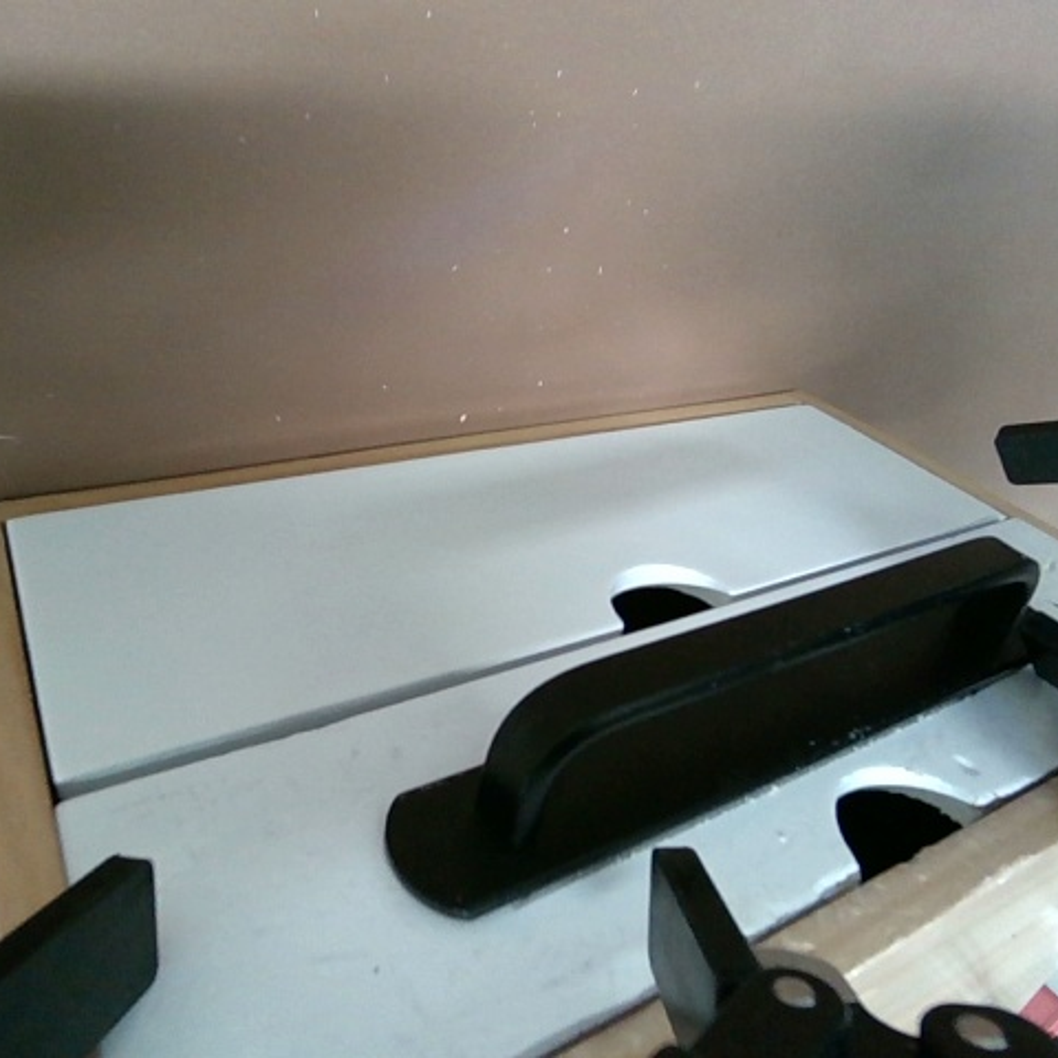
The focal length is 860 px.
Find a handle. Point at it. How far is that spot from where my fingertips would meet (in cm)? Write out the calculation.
Where the fingertips would meet: at (400, 861), depth ~ 16.4 cm
Handle: at (735, 717), depth ~ 19.8 cm
Forward = object depth - fingertip depth = 19.8 - 16.4 = 3.4 cm
Right of the fingertips ~ 7.5 cm
Down from the fingertips ~ -2.1 cm
Distance = sqrt(forward**2 + right**2 + down**2) = sqrt(3.4**2 + 7.5**2 + (-2.1)**2) = 8.5 cm
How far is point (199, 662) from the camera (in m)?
0.208
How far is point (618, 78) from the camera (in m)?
0.265
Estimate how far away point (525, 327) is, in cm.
30.2
